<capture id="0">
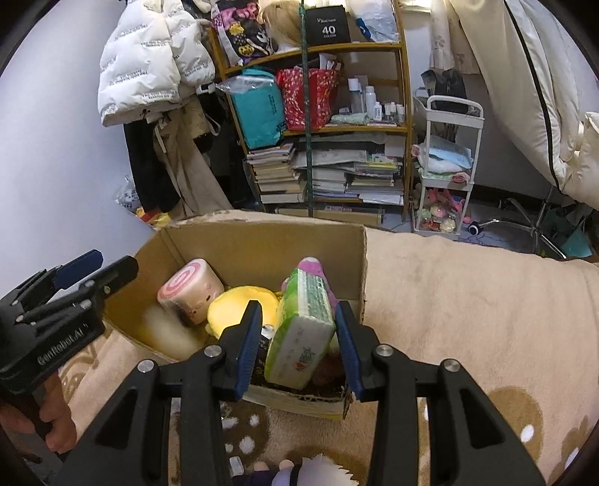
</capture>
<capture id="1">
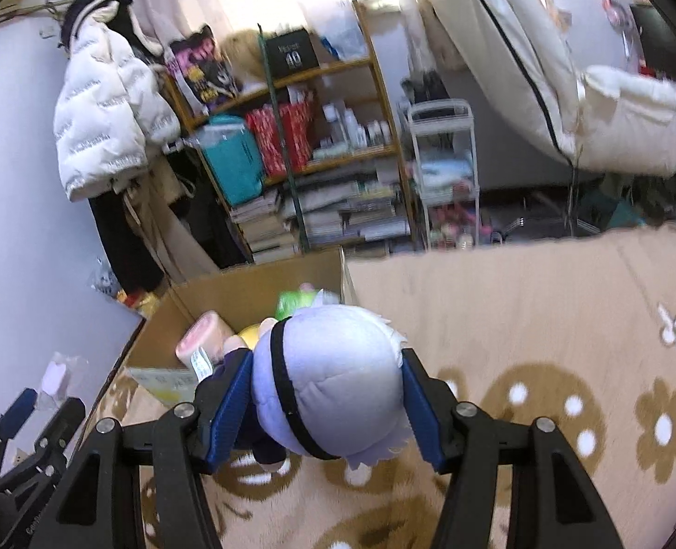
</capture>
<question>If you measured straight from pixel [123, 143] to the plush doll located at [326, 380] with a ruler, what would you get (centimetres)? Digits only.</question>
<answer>88.0</answer>
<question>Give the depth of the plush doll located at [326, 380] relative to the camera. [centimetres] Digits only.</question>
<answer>9.3</answer>
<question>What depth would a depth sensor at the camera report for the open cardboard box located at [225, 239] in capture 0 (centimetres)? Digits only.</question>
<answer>24.4</answer>
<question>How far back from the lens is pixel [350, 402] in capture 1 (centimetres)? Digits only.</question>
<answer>9.2</answer>
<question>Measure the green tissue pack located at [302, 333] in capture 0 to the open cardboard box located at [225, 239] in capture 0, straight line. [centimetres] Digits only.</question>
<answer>17.7</answer>
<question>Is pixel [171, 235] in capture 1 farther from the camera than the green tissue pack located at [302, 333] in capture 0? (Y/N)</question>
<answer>Y</answer>
